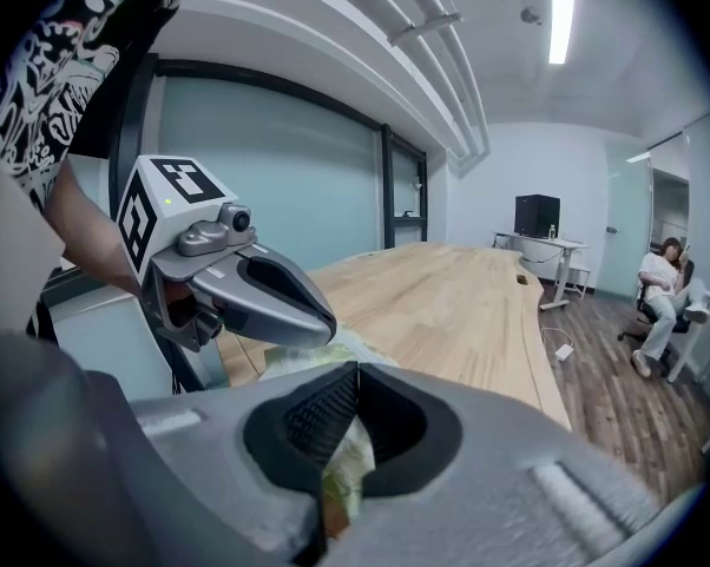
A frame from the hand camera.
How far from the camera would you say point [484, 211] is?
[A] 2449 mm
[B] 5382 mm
A
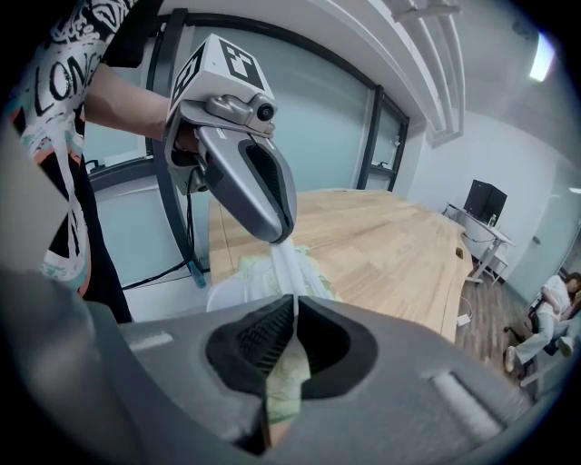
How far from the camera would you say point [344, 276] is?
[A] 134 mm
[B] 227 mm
B
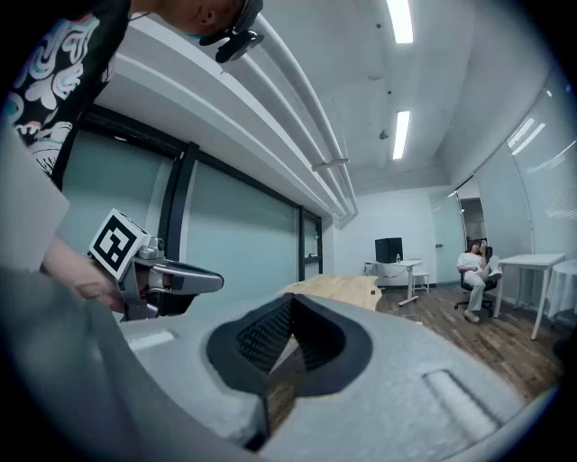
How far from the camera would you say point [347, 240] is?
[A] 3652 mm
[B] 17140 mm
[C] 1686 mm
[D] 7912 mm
A
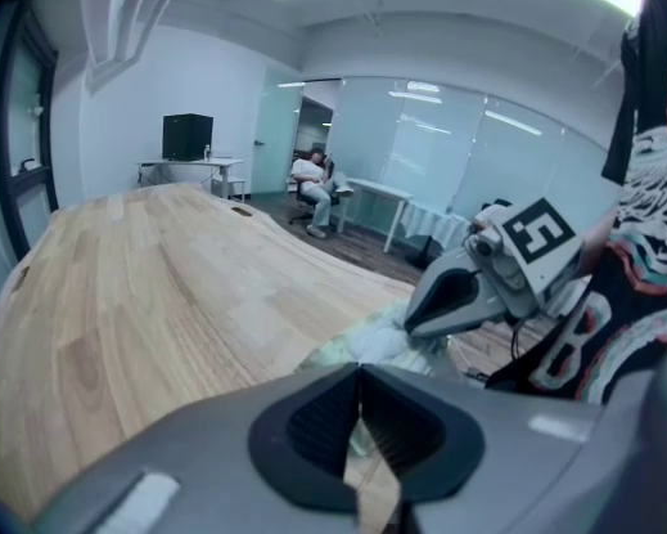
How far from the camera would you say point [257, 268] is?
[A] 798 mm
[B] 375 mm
B
